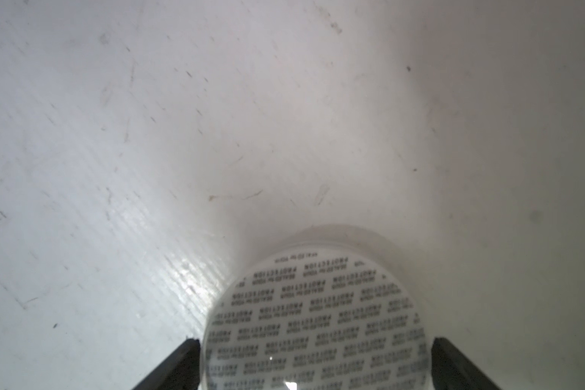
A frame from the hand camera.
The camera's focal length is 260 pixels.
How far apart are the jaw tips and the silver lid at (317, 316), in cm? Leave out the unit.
1.7

